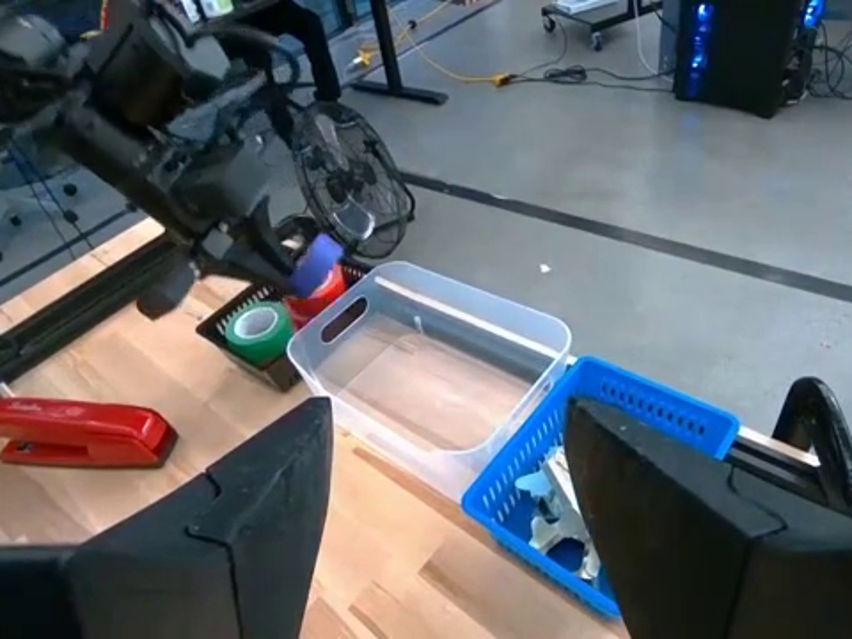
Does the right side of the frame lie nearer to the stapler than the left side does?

no

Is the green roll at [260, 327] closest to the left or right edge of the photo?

left

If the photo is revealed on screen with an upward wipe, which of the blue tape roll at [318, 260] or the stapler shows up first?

the stapler

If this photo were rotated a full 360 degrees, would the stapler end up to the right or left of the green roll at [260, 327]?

left

